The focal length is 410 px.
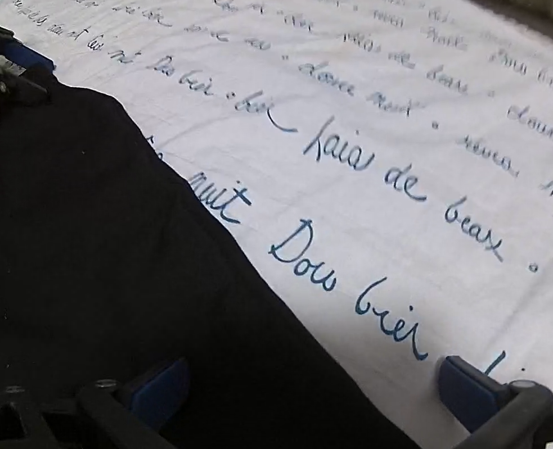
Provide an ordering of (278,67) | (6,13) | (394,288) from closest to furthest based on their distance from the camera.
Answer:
(394,288)
(278,67)
(6,13)

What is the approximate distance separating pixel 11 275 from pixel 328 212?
14.5 centimetres

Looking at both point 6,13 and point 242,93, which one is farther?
point 6,13

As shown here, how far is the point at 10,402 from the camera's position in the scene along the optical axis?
0.238 feet

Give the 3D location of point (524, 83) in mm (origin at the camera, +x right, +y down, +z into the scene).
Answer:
(184, -112, 266)

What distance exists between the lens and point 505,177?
197 mm

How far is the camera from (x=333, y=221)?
17.8 centimetres

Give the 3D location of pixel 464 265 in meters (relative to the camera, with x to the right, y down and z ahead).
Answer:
(0.077, 0.016, 0.160)

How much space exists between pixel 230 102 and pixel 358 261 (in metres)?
0.136

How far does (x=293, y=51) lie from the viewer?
0.959 ft

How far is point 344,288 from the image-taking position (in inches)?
6.08

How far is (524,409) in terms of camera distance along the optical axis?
68mm

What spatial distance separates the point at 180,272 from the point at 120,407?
8.0cm

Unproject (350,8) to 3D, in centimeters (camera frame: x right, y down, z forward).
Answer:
(6.6, -20.8, 35.8)

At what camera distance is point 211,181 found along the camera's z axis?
19.8cm

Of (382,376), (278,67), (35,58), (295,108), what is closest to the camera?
(382,376)

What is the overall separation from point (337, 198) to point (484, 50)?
23.0cm

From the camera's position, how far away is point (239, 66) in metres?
0.280

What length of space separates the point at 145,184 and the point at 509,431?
0.578 ft

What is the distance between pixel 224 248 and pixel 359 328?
0.061 m

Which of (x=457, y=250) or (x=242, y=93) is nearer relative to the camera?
(x=457, y=250)

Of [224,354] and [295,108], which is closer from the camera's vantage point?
[224,354]

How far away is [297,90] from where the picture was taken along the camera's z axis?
25.3cm
